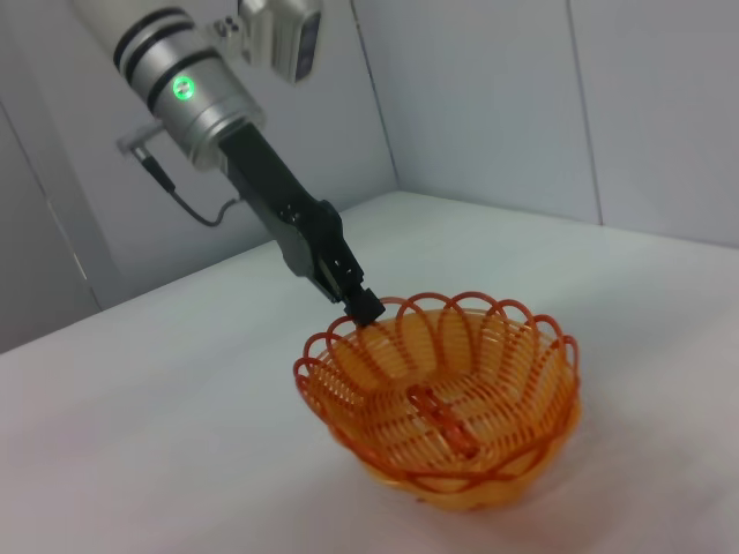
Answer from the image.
Work out how far pixel <5, 366> is from the camera's viewpoint. Answer in cm. Round it. Just the number. Answer: 77
Work out how far pixel <507, 47> is from the camera's viewpoint. Answer in cm. Round it. Just the number. Answer: 69
Work out how far pixel <534, 264> is from the camera's viewpoint. Answer in cm. Round it. Just the number. Answer: 62
Work out how far pixel <335, 118> is from the camera's viewpoint. Answer in cm. Round it. Just the number. Answer: 98
Work out how far pixel <183, 271> is from the camera's viewpoint. Answer in cm. Round it. Just the number. Answer: 94
Work out how far pixel <370, 146> is from the camera's viewpoint. Answer in cm. Round it. Just the number. Answer: 101
I want to know how far pixel <667, 151> is from pixel <534, 264>. Answer in cm. Round it. Just the number. Answer: 14
